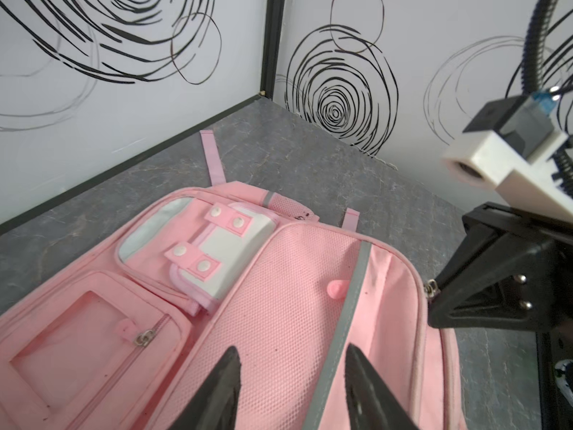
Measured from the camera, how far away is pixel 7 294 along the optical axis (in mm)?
293

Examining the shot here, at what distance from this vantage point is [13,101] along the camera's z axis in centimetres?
32.0

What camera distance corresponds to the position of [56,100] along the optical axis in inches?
13.83

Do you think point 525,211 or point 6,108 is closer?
point 525,211

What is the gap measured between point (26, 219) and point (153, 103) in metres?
0.260

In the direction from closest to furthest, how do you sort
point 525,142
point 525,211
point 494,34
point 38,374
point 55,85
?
point 525,142 < point 525,211 < point 38,374 < point 55,85 < point 494,34

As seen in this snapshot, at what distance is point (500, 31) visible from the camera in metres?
0.393

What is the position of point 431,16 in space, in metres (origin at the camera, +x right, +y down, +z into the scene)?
(0.264, -0.336, 0.434)

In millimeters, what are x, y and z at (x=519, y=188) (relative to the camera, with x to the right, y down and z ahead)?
(149, -16, 149)

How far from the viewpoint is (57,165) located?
389 mm

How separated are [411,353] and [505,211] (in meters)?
0.128

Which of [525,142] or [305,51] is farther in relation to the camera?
[305,51]

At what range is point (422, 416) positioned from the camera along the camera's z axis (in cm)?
17.0

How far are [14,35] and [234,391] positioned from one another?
0.444 metres

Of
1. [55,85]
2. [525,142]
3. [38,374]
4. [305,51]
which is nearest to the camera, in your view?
[525,142]

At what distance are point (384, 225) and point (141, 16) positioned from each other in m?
0.516

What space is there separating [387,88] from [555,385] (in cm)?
55.2

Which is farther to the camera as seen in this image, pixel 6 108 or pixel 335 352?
pixel 6 108

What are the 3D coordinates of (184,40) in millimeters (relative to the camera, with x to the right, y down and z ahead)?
(-188, -300, 455)

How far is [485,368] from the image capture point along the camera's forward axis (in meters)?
0.328

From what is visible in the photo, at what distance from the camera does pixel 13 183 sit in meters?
0.356

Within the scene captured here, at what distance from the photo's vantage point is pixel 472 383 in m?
0.313

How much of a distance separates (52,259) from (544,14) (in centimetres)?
50.4
